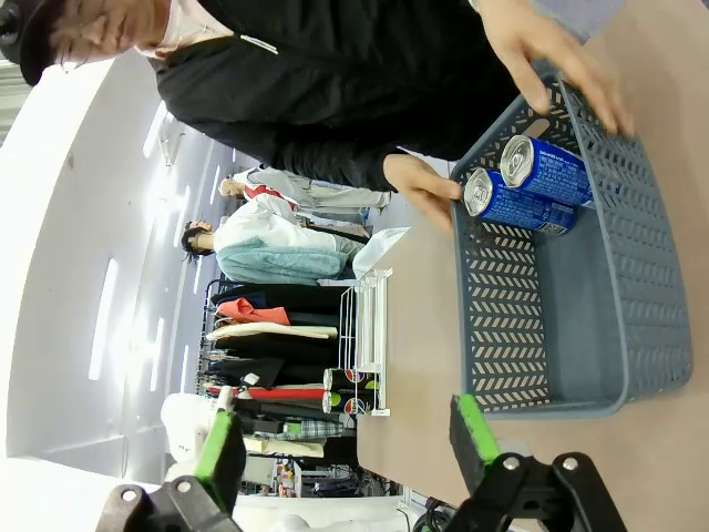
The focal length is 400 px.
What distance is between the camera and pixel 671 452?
0.926 feet

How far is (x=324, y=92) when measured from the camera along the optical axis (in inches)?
22.47

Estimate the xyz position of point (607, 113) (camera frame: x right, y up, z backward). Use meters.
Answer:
(0.235, 0.150, -0.293)

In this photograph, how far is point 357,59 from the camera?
1.744 ft

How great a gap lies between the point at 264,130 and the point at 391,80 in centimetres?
23.6

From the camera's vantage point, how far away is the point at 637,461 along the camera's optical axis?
0.33 meters

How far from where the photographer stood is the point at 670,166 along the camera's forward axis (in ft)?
1.08

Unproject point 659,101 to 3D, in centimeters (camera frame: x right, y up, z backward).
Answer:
(36.2, 20.6, -33.6)

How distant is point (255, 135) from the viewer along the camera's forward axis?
0.67m

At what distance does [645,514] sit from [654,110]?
1.492 ft

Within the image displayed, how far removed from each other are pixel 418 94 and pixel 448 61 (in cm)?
7.4

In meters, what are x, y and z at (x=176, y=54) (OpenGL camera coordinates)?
(-0.267, 0.347, -0.522)

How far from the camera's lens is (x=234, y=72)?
54.4cm

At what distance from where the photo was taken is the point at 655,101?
1.128 feet

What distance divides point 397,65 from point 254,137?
278 millimetres

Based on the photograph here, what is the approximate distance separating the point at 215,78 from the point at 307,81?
5.72 inches

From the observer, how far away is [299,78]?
0.55 metres
